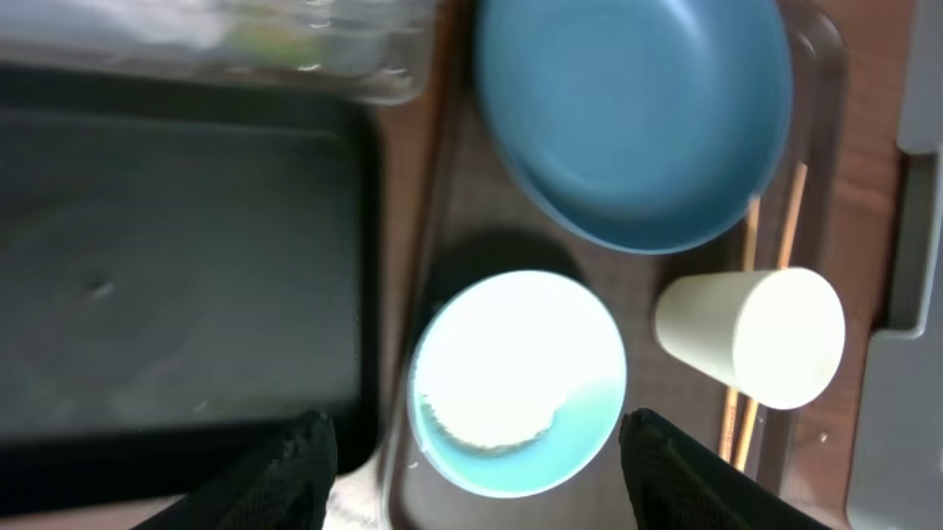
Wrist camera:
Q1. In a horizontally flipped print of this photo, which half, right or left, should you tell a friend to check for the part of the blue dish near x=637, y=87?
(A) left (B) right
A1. A

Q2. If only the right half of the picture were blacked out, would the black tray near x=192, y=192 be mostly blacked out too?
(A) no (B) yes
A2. A

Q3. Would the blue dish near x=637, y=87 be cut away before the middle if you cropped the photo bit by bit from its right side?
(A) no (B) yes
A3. B

